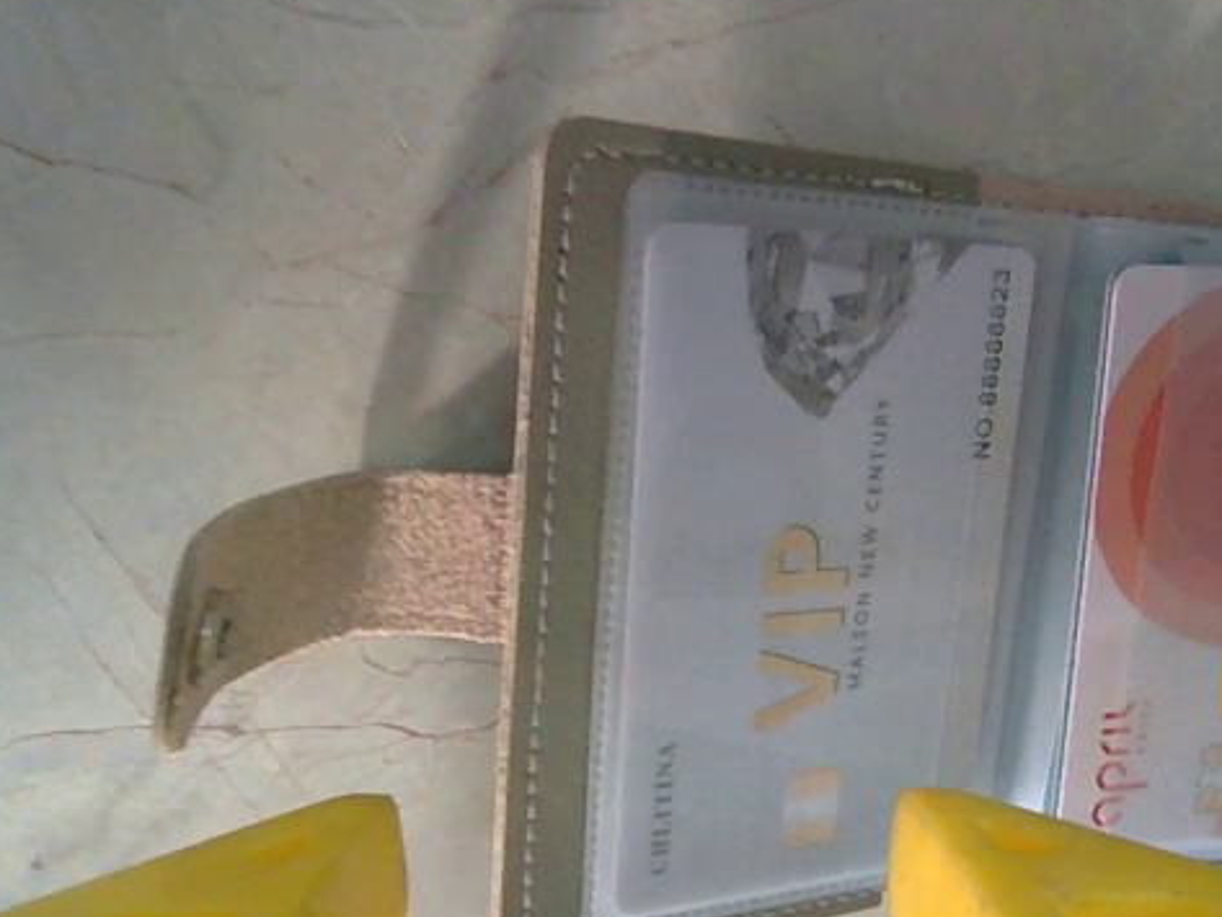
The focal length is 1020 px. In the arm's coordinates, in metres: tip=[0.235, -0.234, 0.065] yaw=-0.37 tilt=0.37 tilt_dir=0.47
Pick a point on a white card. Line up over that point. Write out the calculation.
White card: at (820, 386)
Spot straight below the gripper: (577, 707)
Gap right in the image ≈ 0.031 m
Gap up in the image ≈ 0.038 m
Image right, in the arm's axes = (cos(yaw), sin(yaw)) = (cos(-0.37), sin(-0.37)) = (0.932, -0.362)
Image up, in the arm's axes = (-sin(yaw), cos(yaw)) = (0.362, 0.932)
Move = gap right * image right + gap up * image up = 0.031 * (0.932, -0.362) + 0.038 * (0.362, 0.932) = (0.043, 0.024) m
New position = tip + move = (0.235, -0.234) + (0.043, 0.024) = (0.278, -0.210) m
Distance to move = sqrt(0.043^2 + 0.024^2) = 0.049 m
Already lined up (within 0.02 m)? 0.049 >= 0.02, so no
